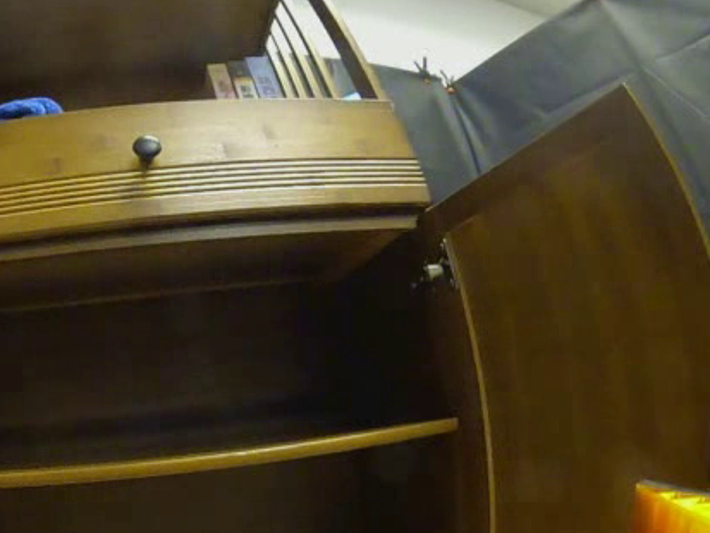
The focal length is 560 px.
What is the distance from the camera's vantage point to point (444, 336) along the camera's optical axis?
0.551m

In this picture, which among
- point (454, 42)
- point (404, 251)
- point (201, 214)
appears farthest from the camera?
point (454, 42)

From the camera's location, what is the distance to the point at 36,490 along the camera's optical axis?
660 millimetres

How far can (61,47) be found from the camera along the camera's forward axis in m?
0.804

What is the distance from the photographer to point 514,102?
1386 mm

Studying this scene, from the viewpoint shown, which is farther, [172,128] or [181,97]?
[181,97]

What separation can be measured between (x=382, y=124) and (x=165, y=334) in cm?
50.9

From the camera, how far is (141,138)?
0.472 m

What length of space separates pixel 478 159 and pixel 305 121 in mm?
992

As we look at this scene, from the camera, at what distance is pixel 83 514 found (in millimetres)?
677

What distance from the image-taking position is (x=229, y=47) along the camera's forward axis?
0.946 metres

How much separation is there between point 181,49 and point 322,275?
533mm

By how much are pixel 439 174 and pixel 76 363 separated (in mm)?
1016

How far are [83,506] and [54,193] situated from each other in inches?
22.32

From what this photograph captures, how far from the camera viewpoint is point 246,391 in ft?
2.799

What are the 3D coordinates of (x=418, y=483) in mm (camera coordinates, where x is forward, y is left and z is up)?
(597, -92, -271)

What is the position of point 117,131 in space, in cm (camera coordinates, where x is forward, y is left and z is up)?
(49.7, 22.0, 15.9)

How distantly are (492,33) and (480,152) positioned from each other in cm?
87.9

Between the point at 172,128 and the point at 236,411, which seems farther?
the point at 236,411

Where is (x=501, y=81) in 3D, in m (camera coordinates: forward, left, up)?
(1.418, -0.454, 0.565)

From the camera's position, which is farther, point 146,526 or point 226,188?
point 146,526

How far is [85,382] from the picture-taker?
753 millimetres

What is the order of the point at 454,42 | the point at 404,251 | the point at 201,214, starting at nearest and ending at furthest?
the point at 201,214
the point at 404,251
the point at 454,42
